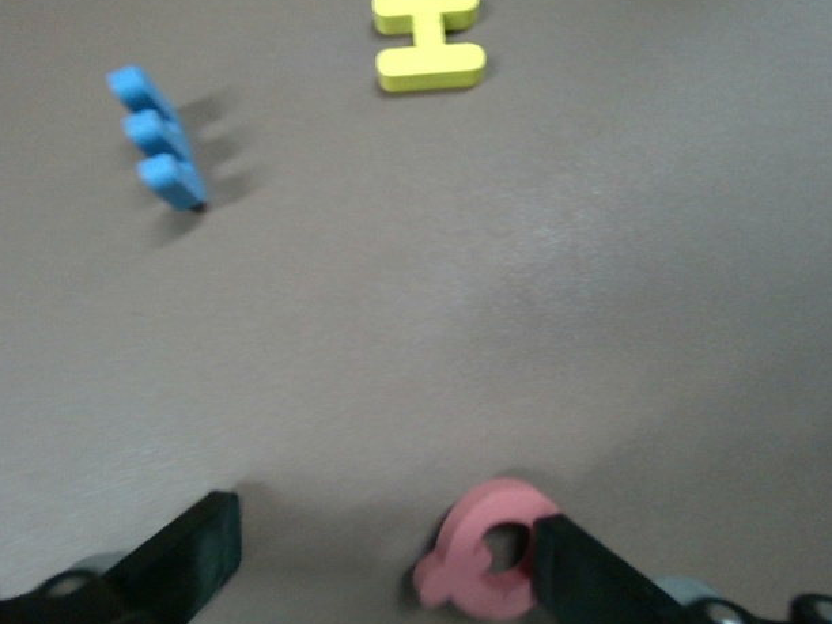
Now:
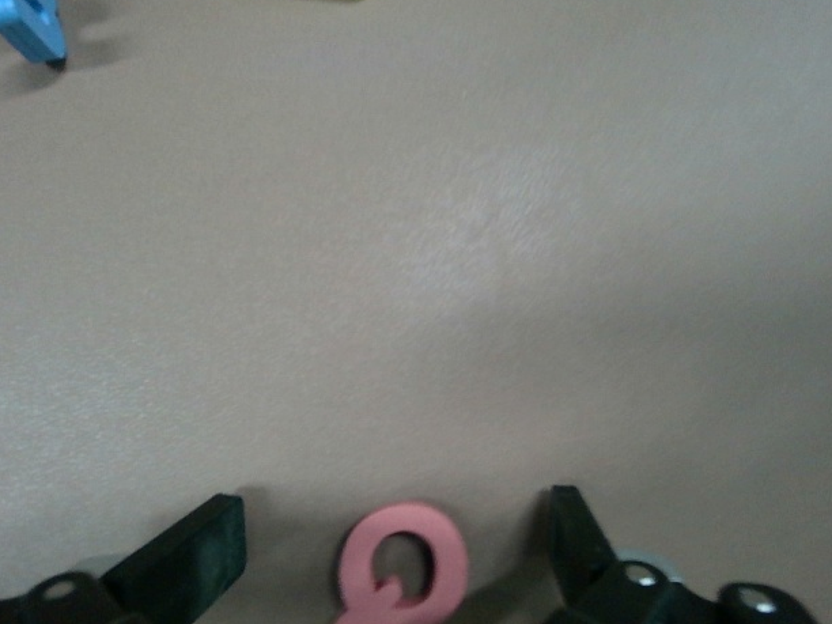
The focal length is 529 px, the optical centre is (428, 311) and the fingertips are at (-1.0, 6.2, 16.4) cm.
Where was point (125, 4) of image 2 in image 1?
[250, 138]
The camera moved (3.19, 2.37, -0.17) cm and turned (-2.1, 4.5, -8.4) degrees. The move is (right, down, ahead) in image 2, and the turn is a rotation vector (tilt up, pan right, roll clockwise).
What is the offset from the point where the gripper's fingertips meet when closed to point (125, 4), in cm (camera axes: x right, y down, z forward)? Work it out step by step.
In image 1: (250, 138)
Lens distortion: small
Without the rotation = (250, 138) rotated by (2.1, -4.5, 8.4) degrees = (230, 83)
Parallax in x = 230 − 125 = 105 px
Pixels from centre = 230 − 428 = -198 px
Depth = (focal length × move right − pixels from centre × move ahead) / parallax = (529 × 3.19 − (-198) × (-0.17)) / 105 = (1687.51 − 33.66) / 105 = 1653.85 / 105 = 15.8 cm
Right of the camera ≈ -9.2 cm
Down from the camera ≈ -9.3 cm
From the fingertips = (right, down, depth) − fingertips = (-9.2, -9.3, 15.8) − (-1.0, 6.2, 16.4) = (-8.2, -15.5, -0.6) cm
If I closed now, would that point be between the fingertips? no
